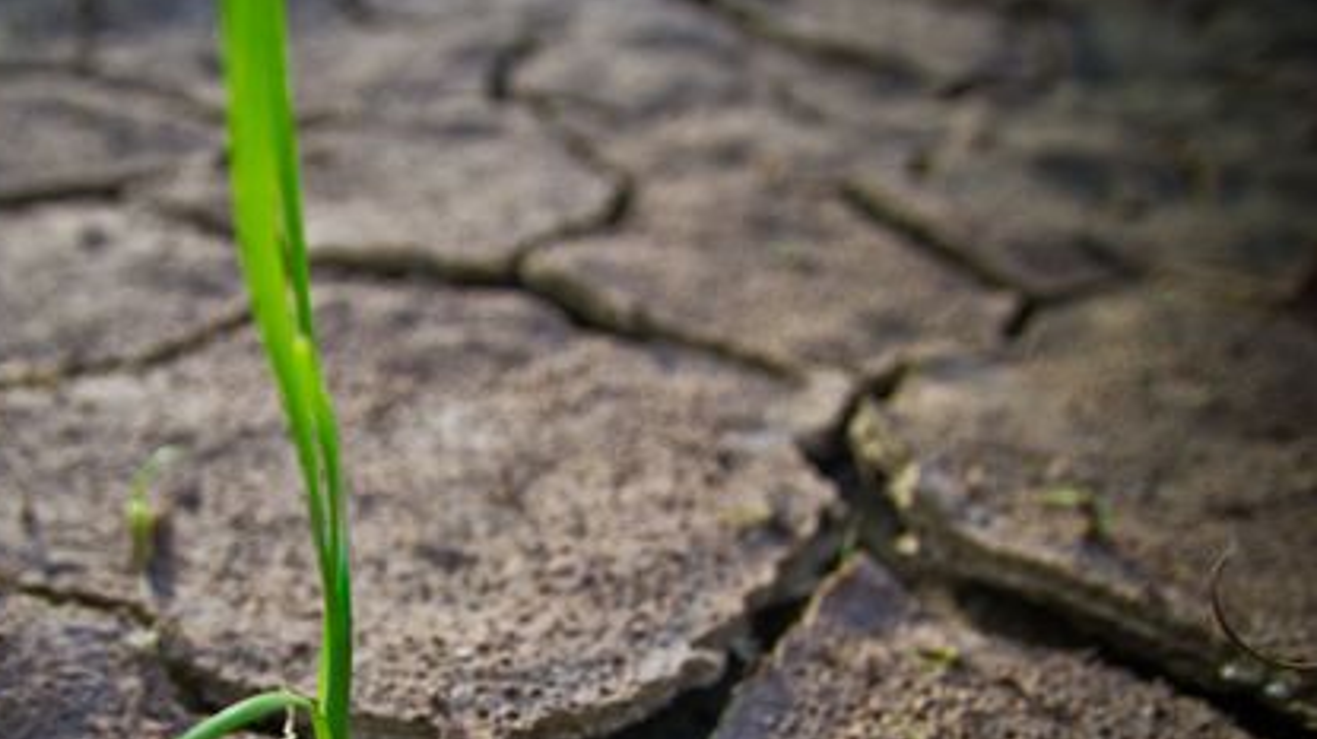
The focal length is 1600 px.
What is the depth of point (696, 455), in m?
0.264
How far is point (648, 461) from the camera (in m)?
0.262
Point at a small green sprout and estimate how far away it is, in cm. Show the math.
Pixel: (144, 509)
Edge pixels: (134, 572), (160, 448)
Apparent size = √((160 − 134)² + (572 − 448)²) = 127 px
Actual size ≈ 1.9 cm
Distance = focal length × actual size / apparent size = 1600 × 1.9 / 127 = 23.9 cm
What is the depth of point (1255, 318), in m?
0.302
